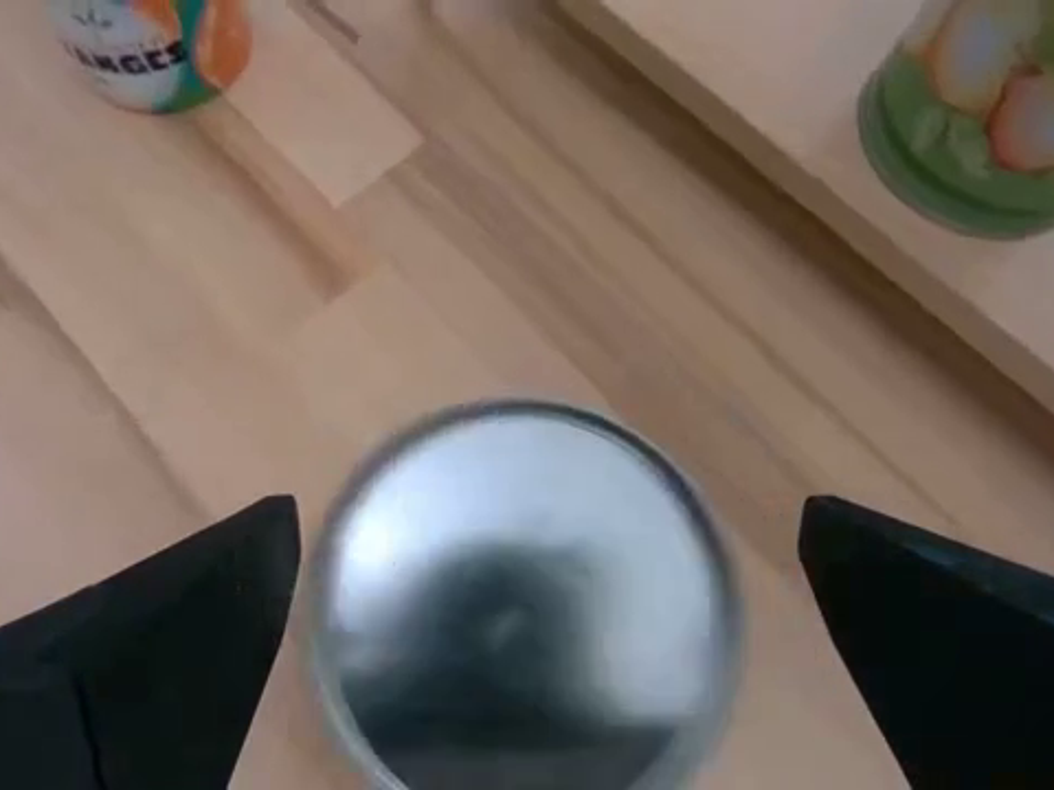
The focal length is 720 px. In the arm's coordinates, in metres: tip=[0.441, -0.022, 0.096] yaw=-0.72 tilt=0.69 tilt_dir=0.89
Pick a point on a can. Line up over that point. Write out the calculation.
Can: at (159, 51)
Spot straight below the gripper: (541, 583)
Gap right in the picture ~ -0.122 m
Gap up in the picture ~ 0.165 m
Picture right, in the arm's axes = (cos(yaw), sin(yaw)) = (cos(-0.72), sin(-0.72)) = (0.752, -0.659)
Picture up, in the arm's axes = (-sin(yaw), cos(yaw)) = (0.659, 0.752)
Move = gap right * picture right + gap up * picture up = -0.122 * (0.752, -0.659) + 0.165 * (0.659, 0.752) = (0.017, 0.204) m
Target = tip + move = (0.441, -0.022) + (0.017, 0.204) = (0.458, 0.182) m
Distance to move = sqrt(0.017**2 + 0.204**2) = 0.205 m
Lined up before the move (within 0.02 m)? 0.205 >= 0.02, so no
